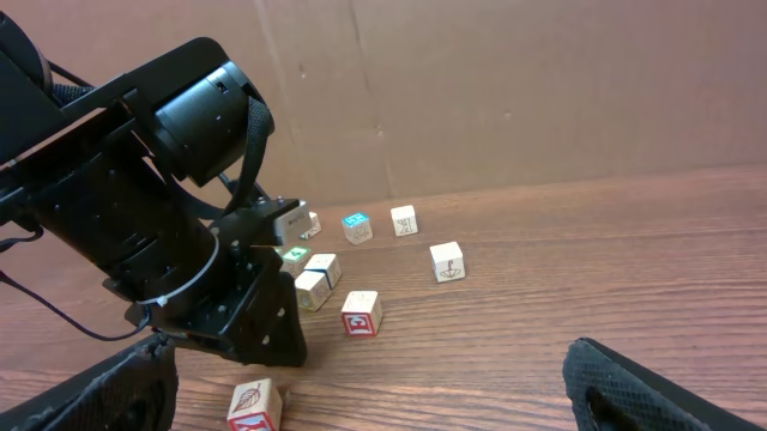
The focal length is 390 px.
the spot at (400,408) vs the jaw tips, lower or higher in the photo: Lower.
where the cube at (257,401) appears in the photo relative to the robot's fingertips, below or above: Below.
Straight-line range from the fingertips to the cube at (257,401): 238 millimeters.
